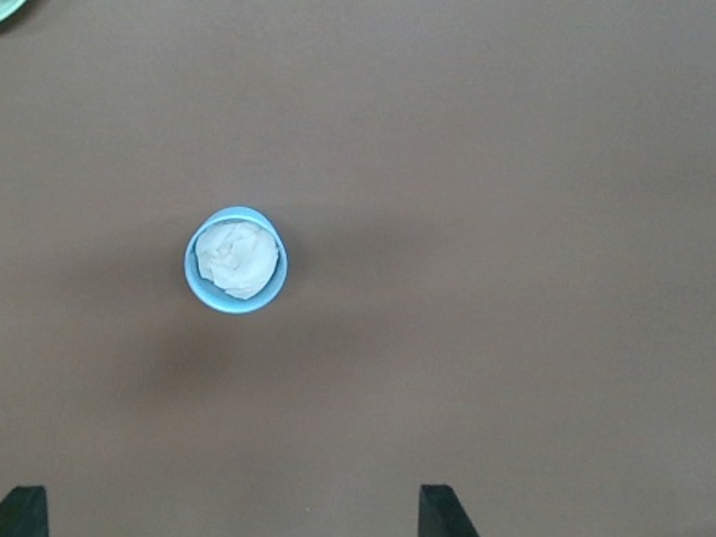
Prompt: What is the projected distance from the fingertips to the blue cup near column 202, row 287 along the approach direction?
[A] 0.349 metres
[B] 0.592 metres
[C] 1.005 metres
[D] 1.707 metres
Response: [A] 0.349 metres

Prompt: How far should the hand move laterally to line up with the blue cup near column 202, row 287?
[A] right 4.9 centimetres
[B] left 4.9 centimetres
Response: [B] left 4.9 centimetres

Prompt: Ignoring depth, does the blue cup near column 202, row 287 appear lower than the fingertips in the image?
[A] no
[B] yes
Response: [A] no

